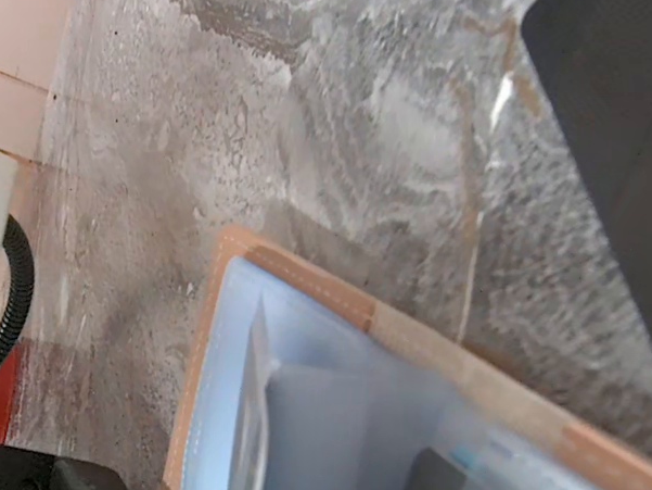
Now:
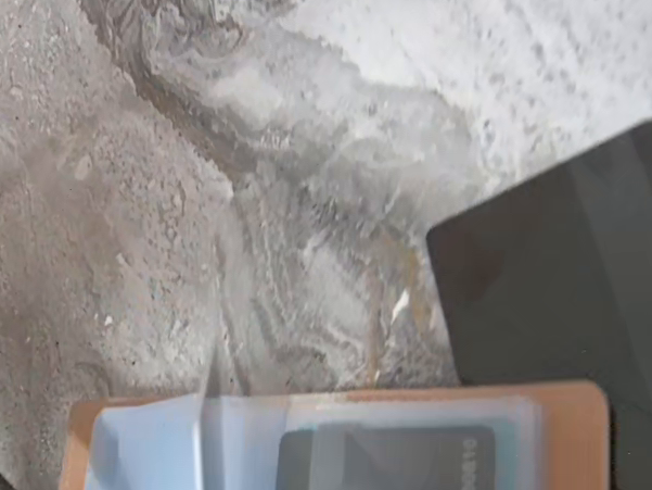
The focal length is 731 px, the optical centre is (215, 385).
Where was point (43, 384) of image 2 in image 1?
[144, 383]
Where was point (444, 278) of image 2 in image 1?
[560, 27]
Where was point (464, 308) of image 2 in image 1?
[599, 52]
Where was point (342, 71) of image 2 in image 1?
out of view
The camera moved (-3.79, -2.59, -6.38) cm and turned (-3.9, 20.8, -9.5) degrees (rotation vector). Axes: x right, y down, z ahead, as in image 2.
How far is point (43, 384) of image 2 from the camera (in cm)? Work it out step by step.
Same point in image 1: (144, 383)
Lens distortion: small
Corrected for the turn = (144, 383) rotated by (3.9, -20.8, 9.5) degrees = (-141, 293)
Disparity in x = -141 - 43 = -184 px
Pixels from centre = -141 - 215 = -356 px
Depth = (focal length · move right - pixels from centre · move ahead) / disparity = (731 · (-3.79) - (-356) · (-6.38)) / (-184) = (-2770.49 - 2271.28) / (-184) = -5041.77 / (-184) = 27.4 cm
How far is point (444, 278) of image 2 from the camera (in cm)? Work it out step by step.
Same point in image 1: (560, 27)
Lens distortion: small, but non-square pixels can throw off triangulation
Depth ≈ 17.8 cm
